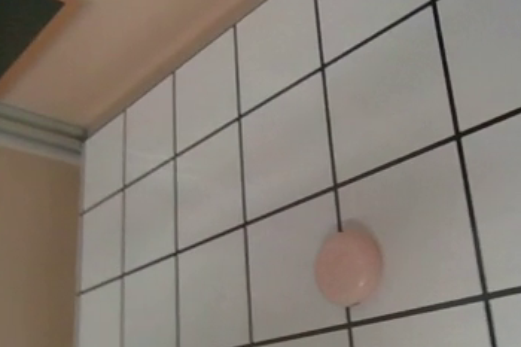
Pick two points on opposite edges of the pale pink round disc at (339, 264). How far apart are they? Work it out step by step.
True size ≈ 4.8 cm
Edge pixels: (314, 264), (383, 264)
Size in pixels = 383 − 314 = 69 px
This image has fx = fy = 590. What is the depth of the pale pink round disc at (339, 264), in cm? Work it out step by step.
Depth = focal length × true size ÷ size in pixels = 590 × 4.8 ÷ 69 = 41.0 cm
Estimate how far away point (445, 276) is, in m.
0.350
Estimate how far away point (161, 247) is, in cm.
57.8
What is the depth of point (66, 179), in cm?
79.4
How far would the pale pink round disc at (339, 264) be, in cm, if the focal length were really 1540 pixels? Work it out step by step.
Depth = focal length × true size ÷ size in pixels = 1540 × 4.8 ÷ 69 = 107.1 cm
